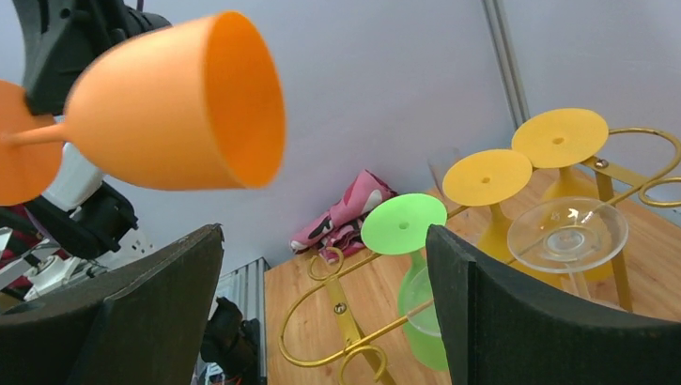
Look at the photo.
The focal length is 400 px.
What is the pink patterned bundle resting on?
On the wooden tabletop
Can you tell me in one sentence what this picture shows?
A black robot gripper holds an orange goblet near a gold wire rack with green, yellow and clear goblets on a wooden table, with a pink patterned bundle of fabric behind.
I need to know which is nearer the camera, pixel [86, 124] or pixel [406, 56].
Pixel [86, 124].
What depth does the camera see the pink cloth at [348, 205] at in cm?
89.7 cm.
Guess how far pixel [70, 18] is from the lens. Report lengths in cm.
28.2 cm.
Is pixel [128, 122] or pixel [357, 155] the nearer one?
Pixel [128, 122].
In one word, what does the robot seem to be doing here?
Racking
